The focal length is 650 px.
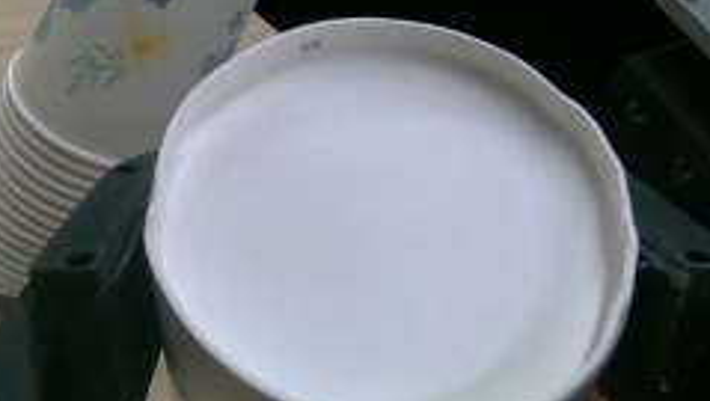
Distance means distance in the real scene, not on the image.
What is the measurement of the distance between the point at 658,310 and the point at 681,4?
0.345ft

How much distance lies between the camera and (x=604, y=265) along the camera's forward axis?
0.079 meters

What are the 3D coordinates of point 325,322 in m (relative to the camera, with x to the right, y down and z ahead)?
(-0.004, 0.014, 0.074)

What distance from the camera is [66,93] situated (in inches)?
7.55

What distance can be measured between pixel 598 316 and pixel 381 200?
0.028 meters

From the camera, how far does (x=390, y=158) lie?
0.088 m

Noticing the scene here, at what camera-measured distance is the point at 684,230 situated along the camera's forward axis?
82 mm

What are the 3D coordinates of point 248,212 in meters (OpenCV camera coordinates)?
(-0.014, 0.001, 0.082)

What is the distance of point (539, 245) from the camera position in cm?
8.2

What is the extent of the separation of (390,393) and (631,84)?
0.405 feet

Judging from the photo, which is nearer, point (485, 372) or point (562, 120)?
point (485, 372)

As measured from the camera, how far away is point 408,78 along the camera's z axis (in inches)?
3.81

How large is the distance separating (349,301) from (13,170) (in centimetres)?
17.5

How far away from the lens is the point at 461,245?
3.21 inches

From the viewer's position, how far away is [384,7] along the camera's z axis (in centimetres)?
105.8

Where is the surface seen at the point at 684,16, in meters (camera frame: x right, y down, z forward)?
(0.075, -0.042, 0.151)

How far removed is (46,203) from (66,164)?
0.063ft

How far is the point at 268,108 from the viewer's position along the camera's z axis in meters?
0.092

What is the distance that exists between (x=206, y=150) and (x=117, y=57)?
117mm
